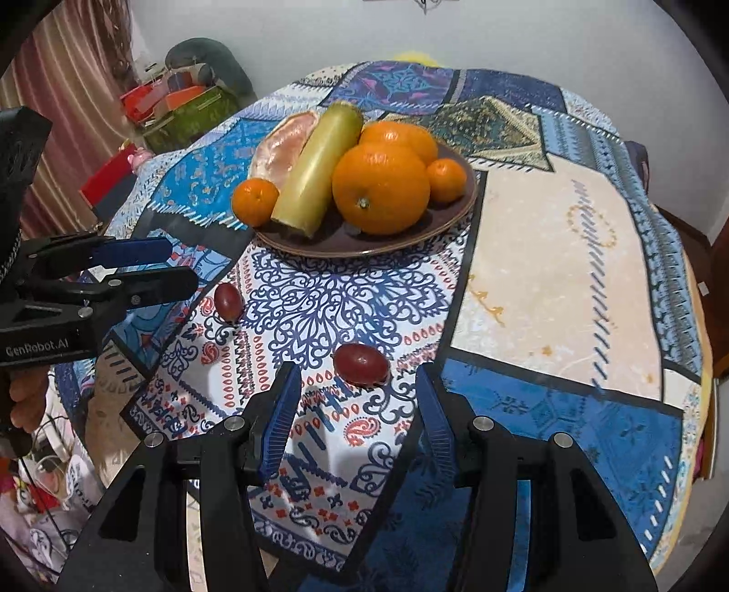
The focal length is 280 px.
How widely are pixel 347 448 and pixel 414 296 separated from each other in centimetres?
9.2

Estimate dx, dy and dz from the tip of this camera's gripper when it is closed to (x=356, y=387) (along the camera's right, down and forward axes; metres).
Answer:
(-0.001, 0.007, 0.010)

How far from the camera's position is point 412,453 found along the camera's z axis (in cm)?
11.8

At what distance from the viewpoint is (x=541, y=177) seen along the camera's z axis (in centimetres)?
21.5

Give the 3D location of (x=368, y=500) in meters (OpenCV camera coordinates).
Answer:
(0.006, 0.092, 0.107)

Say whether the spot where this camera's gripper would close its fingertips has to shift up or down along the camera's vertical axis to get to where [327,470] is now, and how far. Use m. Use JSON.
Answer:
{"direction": "down", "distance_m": 0.044}

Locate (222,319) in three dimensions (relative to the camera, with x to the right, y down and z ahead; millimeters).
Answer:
(-92, 12, 178)

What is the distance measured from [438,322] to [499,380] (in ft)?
0.158

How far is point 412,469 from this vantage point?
0.114m

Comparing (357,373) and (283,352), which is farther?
(283,352)

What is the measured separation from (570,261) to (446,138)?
207mm

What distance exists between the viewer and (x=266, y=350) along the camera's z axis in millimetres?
160

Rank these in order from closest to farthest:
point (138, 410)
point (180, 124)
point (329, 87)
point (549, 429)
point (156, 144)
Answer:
point (549, 429)
point (138, 410)
point (329, 87)
point (180, 124)
point (156, 144)

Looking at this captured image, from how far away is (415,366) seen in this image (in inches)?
5.62

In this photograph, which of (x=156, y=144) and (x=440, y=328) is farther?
(x=156, y=144)

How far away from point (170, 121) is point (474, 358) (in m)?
1.600

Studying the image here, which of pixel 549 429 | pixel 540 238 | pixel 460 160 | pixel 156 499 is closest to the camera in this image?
pixel 156 499

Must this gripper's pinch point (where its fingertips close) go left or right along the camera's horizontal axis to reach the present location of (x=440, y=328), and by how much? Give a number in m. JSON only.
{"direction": "right", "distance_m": 0.046}

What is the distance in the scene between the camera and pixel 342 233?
0.201m

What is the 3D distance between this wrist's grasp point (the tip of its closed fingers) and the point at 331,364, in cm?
2.5

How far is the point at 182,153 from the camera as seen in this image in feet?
1.062

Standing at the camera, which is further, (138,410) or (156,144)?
(156,144)

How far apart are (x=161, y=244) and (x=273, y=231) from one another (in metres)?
0.084

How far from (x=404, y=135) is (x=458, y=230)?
0.080m

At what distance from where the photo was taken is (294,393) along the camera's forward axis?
0.349ft

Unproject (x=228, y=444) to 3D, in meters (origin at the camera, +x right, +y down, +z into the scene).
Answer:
(-0.036, 0.040, 0.066)

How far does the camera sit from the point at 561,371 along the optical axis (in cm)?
12.6
